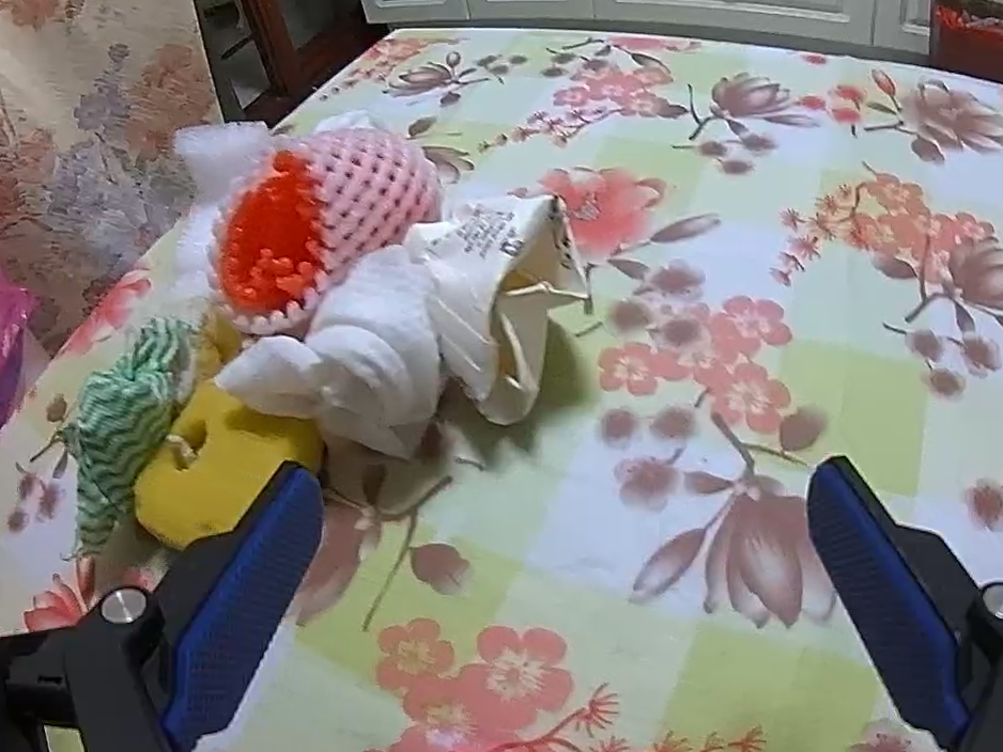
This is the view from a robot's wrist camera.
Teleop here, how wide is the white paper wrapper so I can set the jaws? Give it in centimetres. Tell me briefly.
About 5.4 cm across.

